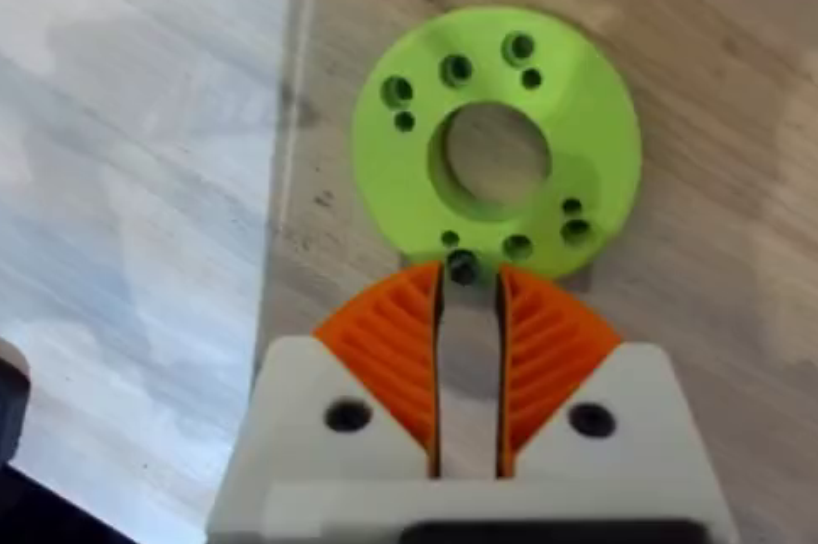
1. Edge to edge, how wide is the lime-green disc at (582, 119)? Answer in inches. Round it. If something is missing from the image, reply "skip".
4 in
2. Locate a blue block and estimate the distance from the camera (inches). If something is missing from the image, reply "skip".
skip
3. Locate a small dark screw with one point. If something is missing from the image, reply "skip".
(462, 266)
